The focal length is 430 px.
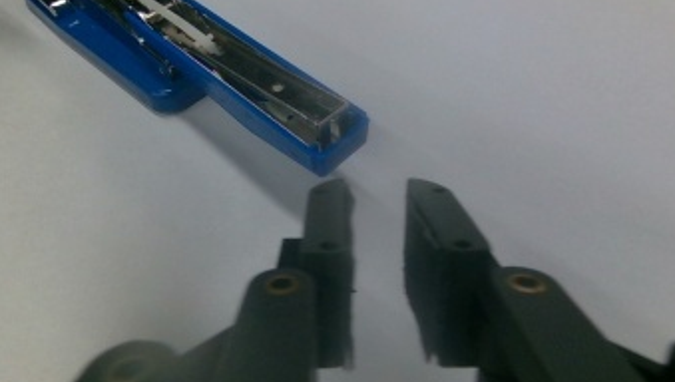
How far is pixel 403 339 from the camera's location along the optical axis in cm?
13.5

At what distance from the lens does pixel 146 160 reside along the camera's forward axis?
17.3 cm

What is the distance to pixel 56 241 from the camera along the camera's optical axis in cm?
15.4

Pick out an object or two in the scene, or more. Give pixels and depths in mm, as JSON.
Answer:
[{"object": "stapler", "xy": [216, 60], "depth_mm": 157}]

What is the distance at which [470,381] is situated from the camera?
12.9 cm

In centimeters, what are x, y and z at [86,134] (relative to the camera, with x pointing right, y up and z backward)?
(-10.5, 2.4, -18.0)

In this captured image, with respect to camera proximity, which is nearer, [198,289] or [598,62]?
[198,289]

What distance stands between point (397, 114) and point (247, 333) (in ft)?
0.461

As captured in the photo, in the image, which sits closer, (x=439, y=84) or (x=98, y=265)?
(x=98, y=265)

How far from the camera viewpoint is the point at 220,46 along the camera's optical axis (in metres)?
0.161

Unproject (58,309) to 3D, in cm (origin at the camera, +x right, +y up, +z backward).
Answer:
(-9.1, -3.9, -14.1)

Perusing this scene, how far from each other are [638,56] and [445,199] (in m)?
0.179

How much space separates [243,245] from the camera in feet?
0.501

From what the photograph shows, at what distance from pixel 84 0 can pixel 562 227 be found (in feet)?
0.751

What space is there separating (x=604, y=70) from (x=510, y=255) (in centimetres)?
11.2

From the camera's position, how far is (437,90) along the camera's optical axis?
0.633 ft

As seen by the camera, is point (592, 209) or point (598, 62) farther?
point (598, 62)

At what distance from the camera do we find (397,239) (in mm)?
154
